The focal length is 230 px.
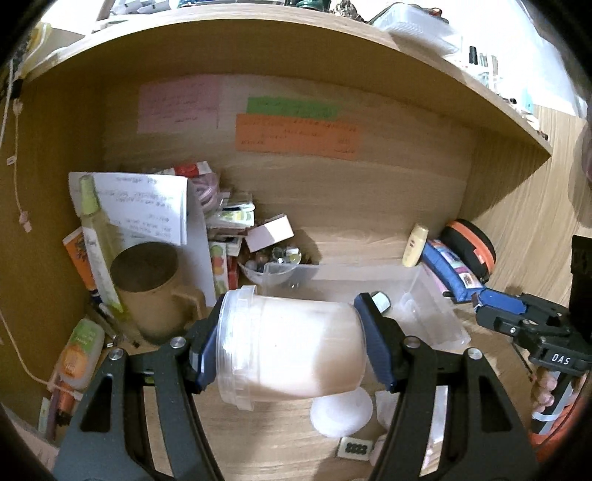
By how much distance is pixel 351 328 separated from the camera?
9.2cm

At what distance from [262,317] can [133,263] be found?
0.22 metres

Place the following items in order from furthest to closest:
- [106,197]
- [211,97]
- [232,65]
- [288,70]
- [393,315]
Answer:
[393,315]
[211,97]
[288,70]
[232,65]
[106,197]

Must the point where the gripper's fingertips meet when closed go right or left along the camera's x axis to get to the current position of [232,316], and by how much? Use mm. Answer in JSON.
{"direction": "left", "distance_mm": 25}

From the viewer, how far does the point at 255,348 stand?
0.261ft

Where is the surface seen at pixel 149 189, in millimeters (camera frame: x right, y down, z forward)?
(-146, -50, 189)

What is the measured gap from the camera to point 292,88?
0.30 meters

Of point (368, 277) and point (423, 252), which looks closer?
point (368, 277)

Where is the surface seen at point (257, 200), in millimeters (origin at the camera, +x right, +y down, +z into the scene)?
(-67, -67, 390)

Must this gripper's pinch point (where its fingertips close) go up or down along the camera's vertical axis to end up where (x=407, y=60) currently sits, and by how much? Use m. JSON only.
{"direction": "up", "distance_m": 0.185}

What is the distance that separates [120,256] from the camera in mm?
220

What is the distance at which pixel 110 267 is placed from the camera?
0.725 feet

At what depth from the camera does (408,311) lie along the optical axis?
1.134 feet

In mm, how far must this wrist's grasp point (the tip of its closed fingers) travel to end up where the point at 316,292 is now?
241

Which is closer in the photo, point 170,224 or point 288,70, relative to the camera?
point 170,224

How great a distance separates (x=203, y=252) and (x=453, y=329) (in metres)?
0.35

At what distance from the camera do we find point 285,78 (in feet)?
0.96

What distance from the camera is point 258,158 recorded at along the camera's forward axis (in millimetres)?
355

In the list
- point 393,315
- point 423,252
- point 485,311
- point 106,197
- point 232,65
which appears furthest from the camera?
point 423,252

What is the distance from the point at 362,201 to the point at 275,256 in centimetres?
20.1

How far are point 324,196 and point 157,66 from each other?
350mm

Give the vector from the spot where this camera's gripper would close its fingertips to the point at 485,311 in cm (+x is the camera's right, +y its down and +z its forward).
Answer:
(16.1, 2.7, 0.5)

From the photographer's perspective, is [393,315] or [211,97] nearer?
[211,97]

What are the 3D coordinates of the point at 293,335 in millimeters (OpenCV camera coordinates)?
(-1, 38, 85)

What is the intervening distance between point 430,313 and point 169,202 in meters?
0.38

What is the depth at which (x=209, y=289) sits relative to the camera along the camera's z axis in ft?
1.02

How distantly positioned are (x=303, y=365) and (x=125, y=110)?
436 millimetres
